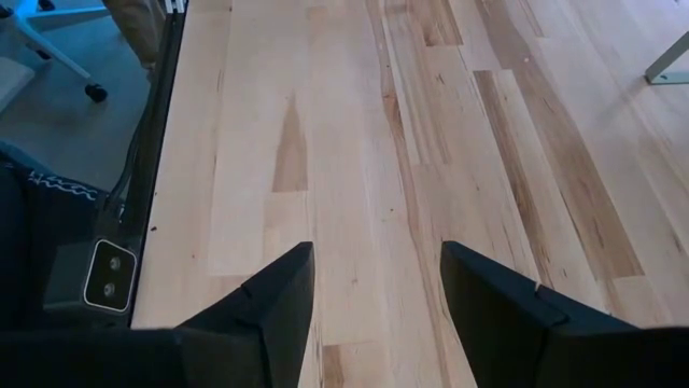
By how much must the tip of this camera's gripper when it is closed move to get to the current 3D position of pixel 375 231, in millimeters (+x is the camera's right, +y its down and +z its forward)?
(9, 13, 182)

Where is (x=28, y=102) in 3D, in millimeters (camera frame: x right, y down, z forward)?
(-1273, -357, 1358)

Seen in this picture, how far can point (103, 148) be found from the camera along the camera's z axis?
1.273m

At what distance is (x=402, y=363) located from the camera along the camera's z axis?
247 mm

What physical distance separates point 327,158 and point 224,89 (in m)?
0.136

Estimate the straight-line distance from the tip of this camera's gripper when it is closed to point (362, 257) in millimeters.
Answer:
175

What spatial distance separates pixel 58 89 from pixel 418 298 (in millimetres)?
1740

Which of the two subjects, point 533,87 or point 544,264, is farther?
point 533,87

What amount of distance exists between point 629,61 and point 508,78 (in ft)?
0.486

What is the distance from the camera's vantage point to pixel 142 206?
29.4 centimetres

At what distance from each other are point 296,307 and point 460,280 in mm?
42

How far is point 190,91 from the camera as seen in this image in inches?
13.95

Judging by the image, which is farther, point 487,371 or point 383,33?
point 383,33

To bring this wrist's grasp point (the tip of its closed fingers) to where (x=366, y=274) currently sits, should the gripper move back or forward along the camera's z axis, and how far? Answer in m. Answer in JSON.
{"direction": "forward", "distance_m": 0.166}

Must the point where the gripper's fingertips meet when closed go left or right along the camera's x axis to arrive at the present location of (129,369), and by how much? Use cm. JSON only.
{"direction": "left", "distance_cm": 3.3}

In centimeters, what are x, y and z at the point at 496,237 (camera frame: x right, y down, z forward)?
(12.2, 3.7, 29.2)

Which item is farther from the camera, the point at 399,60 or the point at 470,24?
the point at 470,24

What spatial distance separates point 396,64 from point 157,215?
279 mm

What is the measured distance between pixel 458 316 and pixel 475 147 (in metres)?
0.268

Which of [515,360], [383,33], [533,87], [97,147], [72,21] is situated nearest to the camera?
[515,360]

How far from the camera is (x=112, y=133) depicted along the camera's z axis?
1305 mm

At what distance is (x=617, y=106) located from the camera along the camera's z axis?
0.361 meters

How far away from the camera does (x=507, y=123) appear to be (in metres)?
0.346

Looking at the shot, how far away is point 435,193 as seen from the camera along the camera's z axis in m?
0.309

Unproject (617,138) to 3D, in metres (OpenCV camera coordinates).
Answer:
(0.264, -0.054, 0.342)

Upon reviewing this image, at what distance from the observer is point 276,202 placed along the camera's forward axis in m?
0.301

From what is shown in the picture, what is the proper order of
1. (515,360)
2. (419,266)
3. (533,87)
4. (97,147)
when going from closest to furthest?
(515,360)
(419,266)
(533,87)
(97,147)
